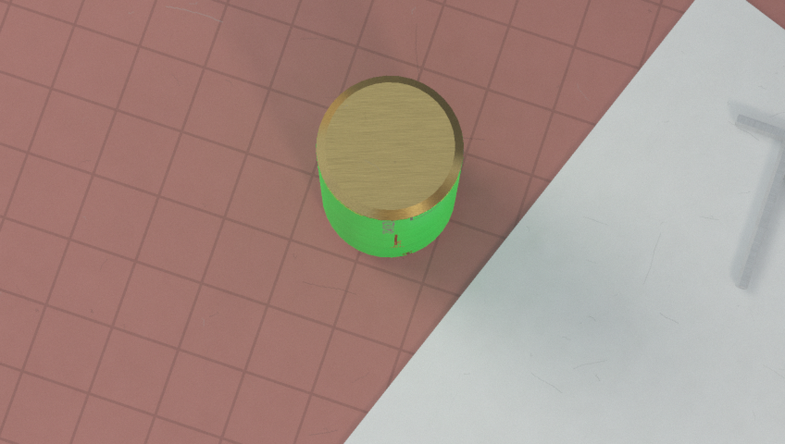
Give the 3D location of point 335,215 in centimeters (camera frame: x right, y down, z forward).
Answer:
(-2.7, -0.3, 112.2)

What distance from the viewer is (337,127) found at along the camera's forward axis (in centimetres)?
106.7

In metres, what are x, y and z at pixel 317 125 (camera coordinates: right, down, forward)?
(-0.037, -0.048, 1.192)

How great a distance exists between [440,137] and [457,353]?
0.15 meters

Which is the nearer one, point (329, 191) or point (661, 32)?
point (329, 191)

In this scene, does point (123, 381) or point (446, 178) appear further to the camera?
point (123, 381)

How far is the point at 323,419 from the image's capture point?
1168mm

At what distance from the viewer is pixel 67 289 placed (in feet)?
3.86

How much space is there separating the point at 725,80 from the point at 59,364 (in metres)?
0.36

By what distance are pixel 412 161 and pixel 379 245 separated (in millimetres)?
86

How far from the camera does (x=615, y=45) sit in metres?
1.20

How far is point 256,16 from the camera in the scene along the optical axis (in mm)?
1201

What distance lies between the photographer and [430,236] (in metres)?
1.16

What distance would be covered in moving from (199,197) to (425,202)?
0.17 m

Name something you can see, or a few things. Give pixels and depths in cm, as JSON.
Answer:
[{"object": "can", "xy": [389, 165], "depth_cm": 106.5}]

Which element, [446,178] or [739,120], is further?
[739,120]

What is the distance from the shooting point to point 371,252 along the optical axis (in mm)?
1169

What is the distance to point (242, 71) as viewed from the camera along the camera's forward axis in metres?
1.20
